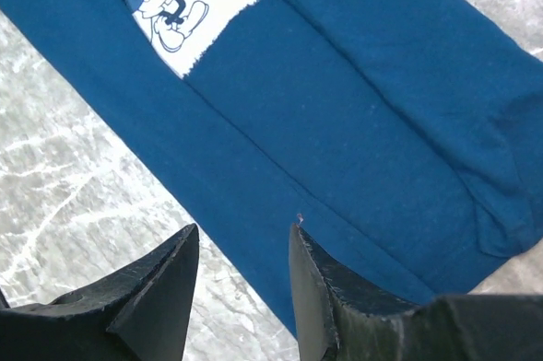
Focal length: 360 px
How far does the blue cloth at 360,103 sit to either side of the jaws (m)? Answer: right 0.081 m
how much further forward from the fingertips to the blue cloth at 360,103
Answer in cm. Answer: 13.7 cm
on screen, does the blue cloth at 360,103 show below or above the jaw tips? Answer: above
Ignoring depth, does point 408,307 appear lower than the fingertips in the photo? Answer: yes
